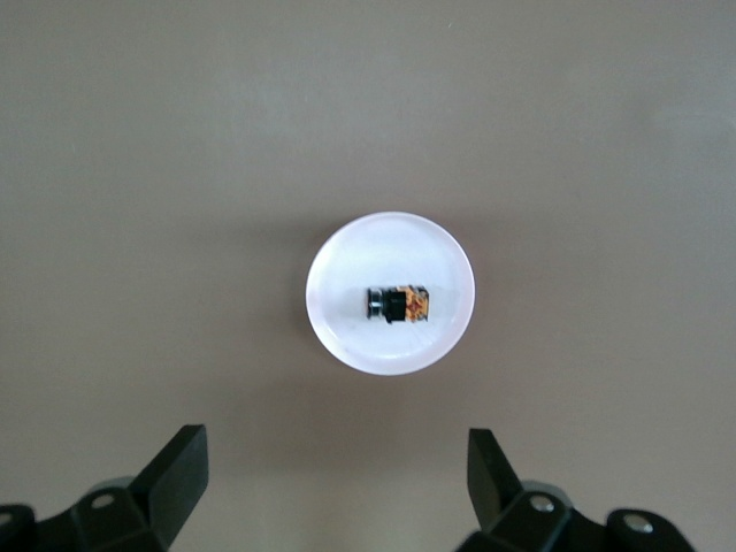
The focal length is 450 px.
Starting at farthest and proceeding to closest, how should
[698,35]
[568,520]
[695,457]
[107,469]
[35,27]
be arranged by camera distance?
[695,457] → [107,469] → [698,35] → [35,27] → [568,520]

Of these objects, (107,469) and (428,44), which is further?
(107,469)

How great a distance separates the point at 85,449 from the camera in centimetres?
52.9

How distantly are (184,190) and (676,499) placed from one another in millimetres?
736

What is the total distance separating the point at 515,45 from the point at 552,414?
16.91 inches

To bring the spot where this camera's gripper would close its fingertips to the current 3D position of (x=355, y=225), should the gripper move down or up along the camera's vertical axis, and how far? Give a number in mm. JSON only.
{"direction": "up", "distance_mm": 115}

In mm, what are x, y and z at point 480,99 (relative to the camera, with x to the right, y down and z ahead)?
(114, -186, 462)

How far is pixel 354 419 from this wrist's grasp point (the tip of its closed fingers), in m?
0.39

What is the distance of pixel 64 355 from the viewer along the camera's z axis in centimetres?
50.1

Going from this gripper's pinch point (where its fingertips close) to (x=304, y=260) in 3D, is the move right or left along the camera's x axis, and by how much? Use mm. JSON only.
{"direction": "left", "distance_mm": 63}

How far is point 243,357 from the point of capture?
51.4 centimetres

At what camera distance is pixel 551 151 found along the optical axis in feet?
1.57

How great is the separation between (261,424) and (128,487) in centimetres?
44.5

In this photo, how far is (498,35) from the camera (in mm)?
448

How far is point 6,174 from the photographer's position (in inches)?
17.78

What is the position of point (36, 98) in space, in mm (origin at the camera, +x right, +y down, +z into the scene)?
(-331, -178, 437)

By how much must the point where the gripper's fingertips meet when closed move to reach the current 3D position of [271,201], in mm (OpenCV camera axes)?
(-94, -141, 311)

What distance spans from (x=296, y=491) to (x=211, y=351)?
0.21m

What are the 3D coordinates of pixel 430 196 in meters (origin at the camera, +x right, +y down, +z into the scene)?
(0.065, -0.089, 0.482)

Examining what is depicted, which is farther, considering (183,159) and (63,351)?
(63,351)

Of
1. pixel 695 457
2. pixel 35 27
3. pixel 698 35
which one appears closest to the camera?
pixel 35 27

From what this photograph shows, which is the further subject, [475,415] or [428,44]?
[475,415]

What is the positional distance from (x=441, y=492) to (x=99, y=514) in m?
0.54

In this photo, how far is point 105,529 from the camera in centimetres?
9.7

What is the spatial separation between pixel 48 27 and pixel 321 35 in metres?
0.26

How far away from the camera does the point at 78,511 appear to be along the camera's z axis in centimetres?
10.3

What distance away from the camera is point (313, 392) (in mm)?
530
